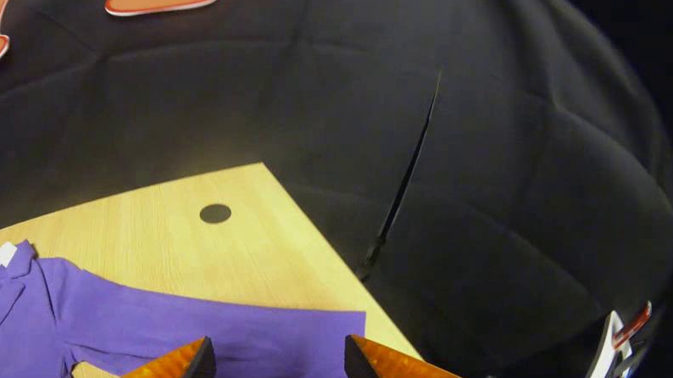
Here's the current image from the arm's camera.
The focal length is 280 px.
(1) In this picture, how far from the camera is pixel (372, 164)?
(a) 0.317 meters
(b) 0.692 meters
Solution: (b)
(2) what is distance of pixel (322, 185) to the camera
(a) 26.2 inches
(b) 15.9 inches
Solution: (a)
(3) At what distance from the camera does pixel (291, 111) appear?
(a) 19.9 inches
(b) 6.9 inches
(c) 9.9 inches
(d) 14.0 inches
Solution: (a)
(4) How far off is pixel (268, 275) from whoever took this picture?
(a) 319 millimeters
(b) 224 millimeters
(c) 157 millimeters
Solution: (a)
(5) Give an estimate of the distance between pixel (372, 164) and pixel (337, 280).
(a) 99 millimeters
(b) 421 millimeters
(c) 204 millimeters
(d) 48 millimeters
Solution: (b)
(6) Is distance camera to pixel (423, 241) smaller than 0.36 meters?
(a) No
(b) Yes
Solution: (a)
